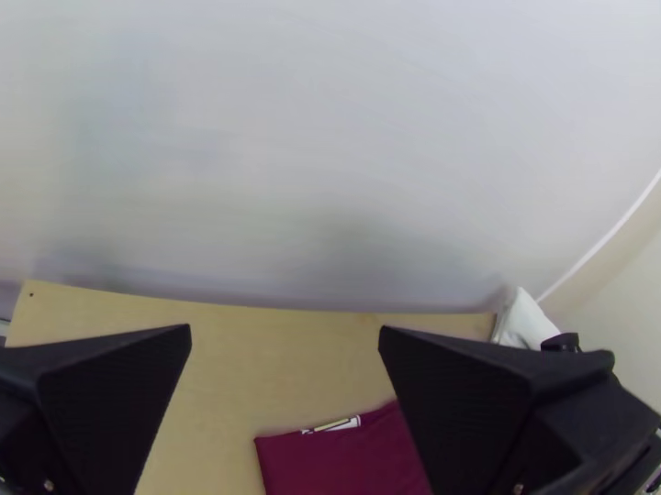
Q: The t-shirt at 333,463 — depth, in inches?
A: 14 inches.
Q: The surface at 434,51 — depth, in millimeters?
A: 294 millimeters.
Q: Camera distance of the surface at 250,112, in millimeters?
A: 314 millimeters.
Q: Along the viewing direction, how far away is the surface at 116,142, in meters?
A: 0.29 meters.
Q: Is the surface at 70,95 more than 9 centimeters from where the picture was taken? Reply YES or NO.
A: YES.
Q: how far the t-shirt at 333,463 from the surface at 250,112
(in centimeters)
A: 45 centimeters.
